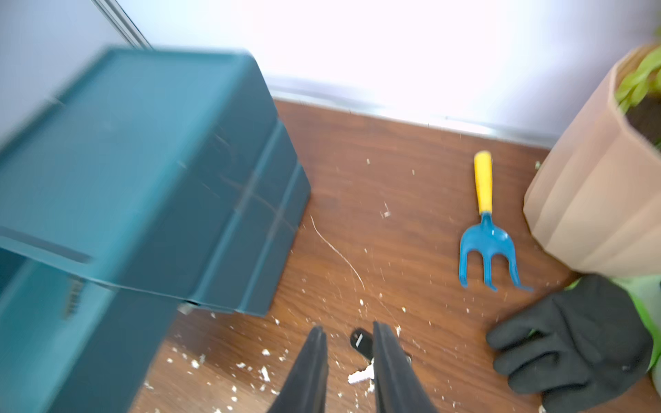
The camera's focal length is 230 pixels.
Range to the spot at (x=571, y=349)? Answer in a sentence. It's roughly 26 centimetres from the lens.
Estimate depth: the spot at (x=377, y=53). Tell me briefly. Somewhere near 38 centimetres.
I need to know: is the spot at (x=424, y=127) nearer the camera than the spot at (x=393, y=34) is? nope
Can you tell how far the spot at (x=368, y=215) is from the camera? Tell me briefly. Looks like 40 centimetres.
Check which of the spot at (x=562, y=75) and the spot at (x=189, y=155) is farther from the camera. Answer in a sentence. The spot at (x=562, y=75) lies farther out.
